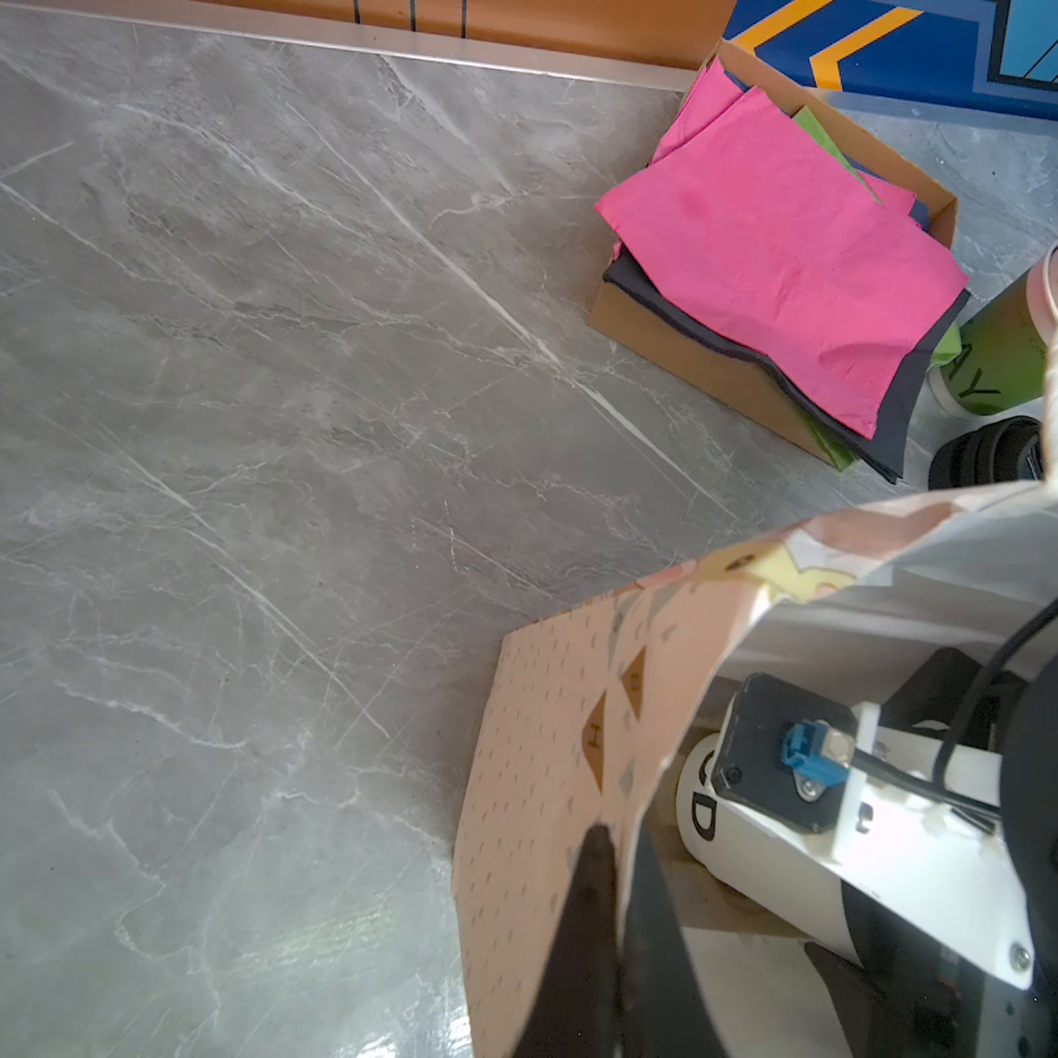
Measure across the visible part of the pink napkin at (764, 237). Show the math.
Actual span ~ 19.9 cm
Edge pixels: (667, 154), (903, 356)
Apparent span = sqrt((903 - 667)**2 + (356 - 154)**2) = 311 px
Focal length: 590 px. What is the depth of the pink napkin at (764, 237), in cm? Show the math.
Depth = focal length * actual span / apparent span = 590 * 19.9 / 311 = 37.8 cm
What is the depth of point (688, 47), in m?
0.483
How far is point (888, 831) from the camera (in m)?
0.150
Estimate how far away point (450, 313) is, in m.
0.369
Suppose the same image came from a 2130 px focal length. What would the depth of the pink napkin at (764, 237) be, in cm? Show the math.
Depth = focal length * actual span / apparent span = 2130 * 19.9 / 311 = 136.3 cm
